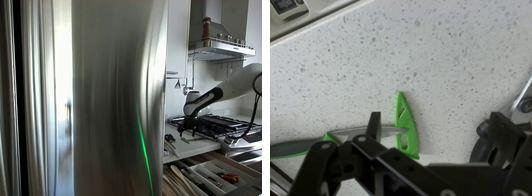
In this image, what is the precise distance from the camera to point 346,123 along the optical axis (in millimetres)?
238

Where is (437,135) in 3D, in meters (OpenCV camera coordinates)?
(0.046, 0.047, 0.251)

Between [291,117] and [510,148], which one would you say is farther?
[291,117]

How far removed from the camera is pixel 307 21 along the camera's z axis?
0.921 ft

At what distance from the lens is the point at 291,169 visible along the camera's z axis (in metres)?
0.289

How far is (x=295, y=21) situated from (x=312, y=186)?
28.7cm

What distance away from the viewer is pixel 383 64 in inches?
7.69

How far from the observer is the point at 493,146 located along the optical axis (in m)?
0.234

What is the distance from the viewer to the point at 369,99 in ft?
0.718

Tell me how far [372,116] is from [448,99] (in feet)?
0.341

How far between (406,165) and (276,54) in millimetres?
173

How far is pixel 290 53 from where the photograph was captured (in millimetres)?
187

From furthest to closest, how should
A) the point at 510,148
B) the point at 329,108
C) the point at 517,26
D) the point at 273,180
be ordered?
the point at 273,180
the point at 329,108
the point at 517,26
the point at 510,148

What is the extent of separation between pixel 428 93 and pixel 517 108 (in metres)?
0.094

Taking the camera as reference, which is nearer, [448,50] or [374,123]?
[374,123]

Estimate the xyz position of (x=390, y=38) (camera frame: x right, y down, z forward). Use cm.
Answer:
(-1.0, -5.4, 18.1)

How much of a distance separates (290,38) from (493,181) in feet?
0.626

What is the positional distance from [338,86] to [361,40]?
5.6cm

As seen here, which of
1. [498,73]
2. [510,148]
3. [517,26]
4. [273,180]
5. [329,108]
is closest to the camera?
[510,148]

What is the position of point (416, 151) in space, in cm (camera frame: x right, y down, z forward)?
(2.0, 6.9, 25.5)

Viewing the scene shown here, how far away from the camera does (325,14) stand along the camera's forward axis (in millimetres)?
278

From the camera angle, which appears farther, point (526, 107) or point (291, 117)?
point (291, 117)

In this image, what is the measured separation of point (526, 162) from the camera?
0.293ft
